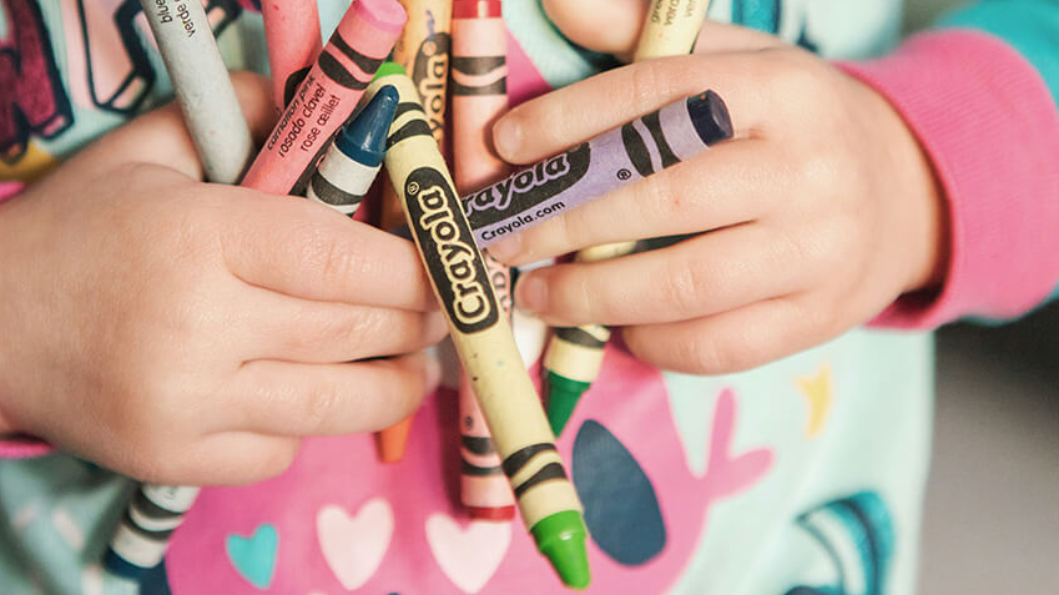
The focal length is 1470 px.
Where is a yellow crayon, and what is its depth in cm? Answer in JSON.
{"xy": [485, 338], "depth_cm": 22.1}
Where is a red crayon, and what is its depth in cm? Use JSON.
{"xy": [478, 171], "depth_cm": 24.8}
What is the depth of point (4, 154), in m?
0.294
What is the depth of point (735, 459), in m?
0.285
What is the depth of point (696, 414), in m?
0.281
